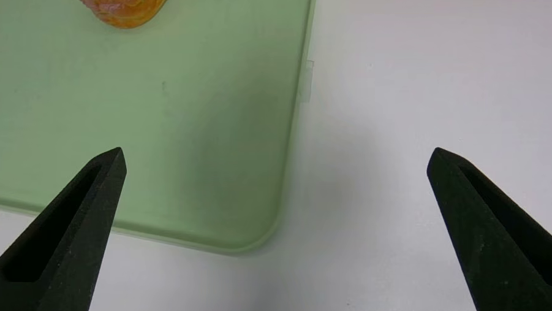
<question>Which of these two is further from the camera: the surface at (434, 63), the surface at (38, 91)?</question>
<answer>The surface at (38, 91).</answer>
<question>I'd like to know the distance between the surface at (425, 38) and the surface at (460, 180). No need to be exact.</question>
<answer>20 centimetres.</answer>
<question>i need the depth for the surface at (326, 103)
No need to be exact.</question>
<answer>28 centimetres.</answer>
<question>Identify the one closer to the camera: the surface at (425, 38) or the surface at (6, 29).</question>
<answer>The surface at (425, 38).</answer>
